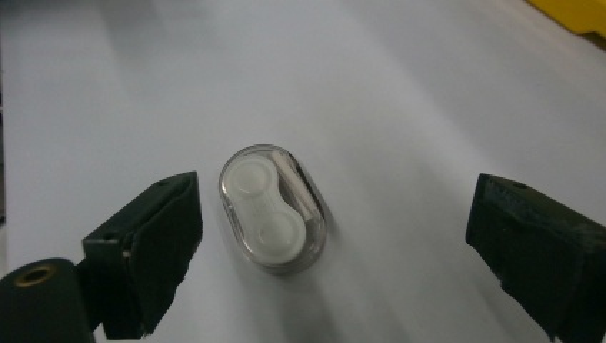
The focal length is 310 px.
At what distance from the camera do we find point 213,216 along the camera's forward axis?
0.161 meters

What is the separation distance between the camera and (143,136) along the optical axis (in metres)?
0.187

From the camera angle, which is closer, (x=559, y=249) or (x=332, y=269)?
(x=559, y=249)

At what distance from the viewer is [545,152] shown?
0.561ft

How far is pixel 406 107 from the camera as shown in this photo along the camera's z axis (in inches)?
7.48

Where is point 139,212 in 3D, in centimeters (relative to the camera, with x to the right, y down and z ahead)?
(-3.6, 0.9, 6.8)

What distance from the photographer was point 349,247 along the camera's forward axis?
0.495 ft

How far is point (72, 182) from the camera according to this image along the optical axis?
0.174 meters

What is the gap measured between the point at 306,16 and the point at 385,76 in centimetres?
8.2

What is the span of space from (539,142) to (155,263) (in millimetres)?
201

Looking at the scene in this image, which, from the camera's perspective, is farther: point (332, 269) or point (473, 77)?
point (473, 77)

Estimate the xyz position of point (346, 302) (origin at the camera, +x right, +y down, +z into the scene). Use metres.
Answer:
(0.020, 0.059, 0.139)

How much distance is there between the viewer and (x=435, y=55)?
0.211 meters

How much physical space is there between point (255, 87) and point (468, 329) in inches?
6.85

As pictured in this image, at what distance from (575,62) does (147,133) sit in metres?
0.277

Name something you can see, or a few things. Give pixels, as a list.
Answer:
- small clear case (273, 210)

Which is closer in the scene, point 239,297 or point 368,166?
point 239,297

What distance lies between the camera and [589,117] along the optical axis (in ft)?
0.592
